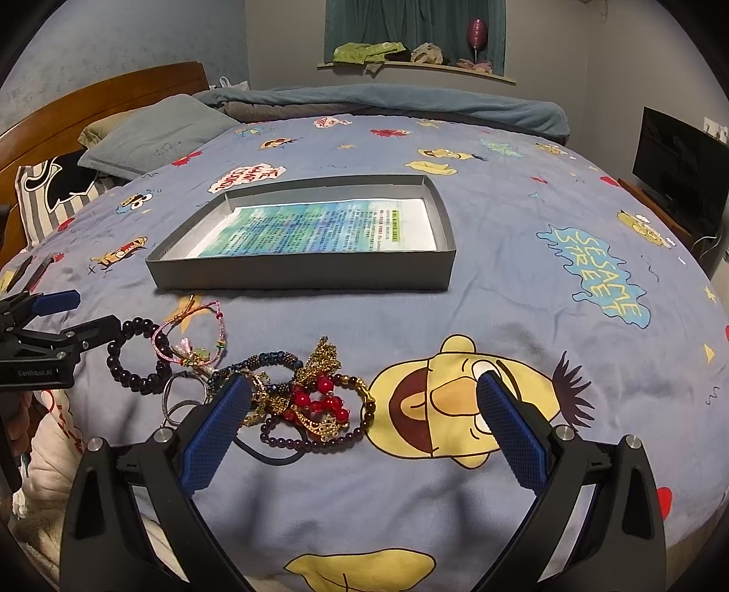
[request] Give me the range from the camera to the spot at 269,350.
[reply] Around 19.3 centimeters
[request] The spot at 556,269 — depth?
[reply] Around 23.8 centimeters
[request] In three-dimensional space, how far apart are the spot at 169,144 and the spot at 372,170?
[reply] Around 81.9 centimeters
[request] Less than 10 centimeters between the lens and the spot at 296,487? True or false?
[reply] False
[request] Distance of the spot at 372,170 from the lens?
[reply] Around 46.0 centimeters
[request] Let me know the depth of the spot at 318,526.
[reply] Around 11.4 centimeters
